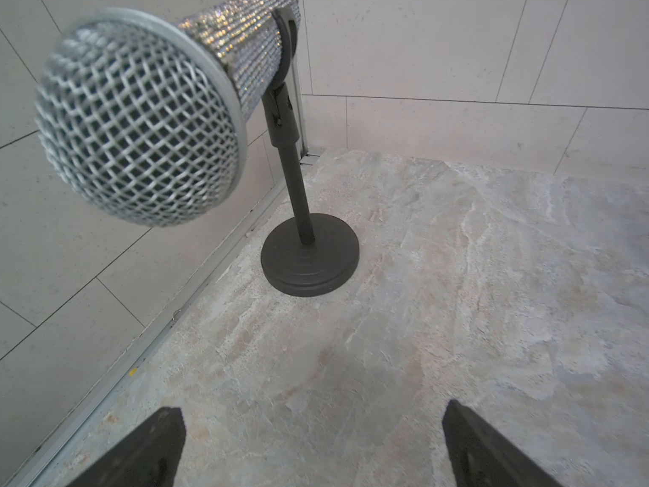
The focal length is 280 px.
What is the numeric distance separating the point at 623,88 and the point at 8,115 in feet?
1.858

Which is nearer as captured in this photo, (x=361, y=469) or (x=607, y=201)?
(x=361, y=469)

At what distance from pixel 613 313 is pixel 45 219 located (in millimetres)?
475

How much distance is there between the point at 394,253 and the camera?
0.313 metres

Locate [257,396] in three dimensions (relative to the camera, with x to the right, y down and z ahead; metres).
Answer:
(-0.054, 0.116, 0.224)

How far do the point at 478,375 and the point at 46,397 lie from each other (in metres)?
0.376

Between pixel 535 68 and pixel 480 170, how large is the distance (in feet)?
0.377

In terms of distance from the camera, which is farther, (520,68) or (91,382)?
(520,68)

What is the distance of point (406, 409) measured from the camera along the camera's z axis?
207 millimetres

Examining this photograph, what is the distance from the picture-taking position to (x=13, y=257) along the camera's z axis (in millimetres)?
213

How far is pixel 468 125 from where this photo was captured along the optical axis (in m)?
0.406

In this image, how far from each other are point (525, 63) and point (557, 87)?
46mm

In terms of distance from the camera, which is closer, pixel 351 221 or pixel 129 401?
pixel 129 401

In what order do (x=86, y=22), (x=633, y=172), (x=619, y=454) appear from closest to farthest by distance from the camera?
(x=86, y=22)
(x=619, y=454)
(x=633, y=172)

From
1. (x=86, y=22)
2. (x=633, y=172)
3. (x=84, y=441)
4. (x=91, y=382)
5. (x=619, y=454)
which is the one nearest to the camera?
(x=86, y=22)

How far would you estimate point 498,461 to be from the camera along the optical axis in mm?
66

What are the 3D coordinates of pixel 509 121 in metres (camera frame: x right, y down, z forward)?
(0.241, -0.148, 0.384)

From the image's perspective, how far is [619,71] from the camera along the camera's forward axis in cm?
31.8

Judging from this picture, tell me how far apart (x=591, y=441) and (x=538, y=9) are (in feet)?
1.235

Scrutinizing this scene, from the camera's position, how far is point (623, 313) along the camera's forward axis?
0.791ft

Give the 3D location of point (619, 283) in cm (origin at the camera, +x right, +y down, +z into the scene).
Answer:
(26.3, 3.4, 26.1)

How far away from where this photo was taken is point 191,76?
6.8 centimetres

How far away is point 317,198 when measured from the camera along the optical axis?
39.6cm
